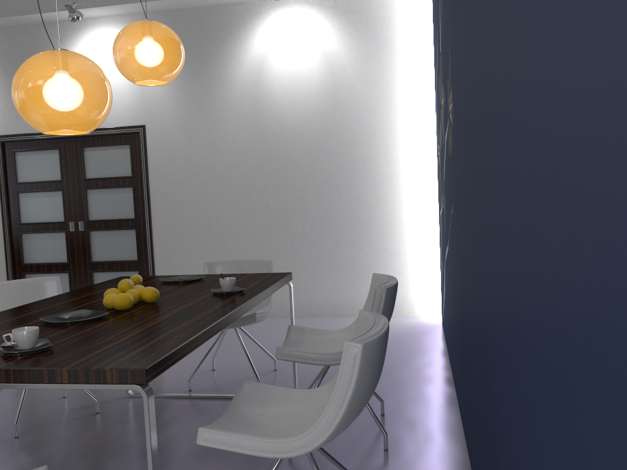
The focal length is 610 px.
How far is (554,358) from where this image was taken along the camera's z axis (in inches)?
36.9

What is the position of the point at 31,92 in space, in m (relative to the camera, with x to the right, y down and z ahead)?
(-1.00, -0.51, 2.15)

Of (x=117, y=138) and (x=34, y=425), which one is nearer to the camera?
(x=34, y=425)

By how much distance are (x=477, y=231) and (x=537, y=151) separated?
3.50 ft

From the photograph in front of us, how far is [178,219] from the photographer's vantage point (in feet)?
20.9

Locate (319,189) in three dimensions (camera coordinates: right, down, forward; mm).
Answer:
(61, -459, 6084)

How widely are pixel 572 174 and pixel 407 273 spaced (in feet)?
17.3

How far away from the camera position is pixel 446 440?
3.00 meters

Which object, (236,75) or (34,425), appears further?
(236,75)

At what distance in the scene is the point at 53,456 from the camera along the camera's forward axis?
3019mm

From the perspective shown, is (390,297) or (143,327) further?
(390,297)

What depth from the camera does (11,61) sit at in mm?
6538

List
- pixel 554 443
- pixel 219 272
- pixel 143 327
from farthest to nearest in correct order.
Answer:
1. pixel 219 272
2. pixel 143 327
3. pixel 554 443

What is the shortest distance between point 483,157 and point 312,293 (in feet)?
14.6

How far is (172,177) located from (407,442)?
4.18m

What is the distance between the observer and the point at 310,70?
602 centimetres

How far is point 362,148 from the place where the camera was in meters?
5.99

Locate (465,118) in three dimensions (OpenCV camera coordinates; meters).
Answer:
(0.60, -0.45, 2.38)

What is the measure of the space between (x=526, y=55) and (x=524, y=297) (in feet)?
1.49

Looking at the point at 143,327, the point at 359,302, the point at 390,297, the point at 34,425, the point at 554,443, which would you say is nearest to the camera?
the point at 554,443

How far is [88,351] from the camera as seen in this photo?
6.30 ft

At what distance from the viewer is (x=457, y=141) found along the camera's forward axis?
2865mm

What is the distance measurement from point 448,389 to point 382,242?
242 centimetres
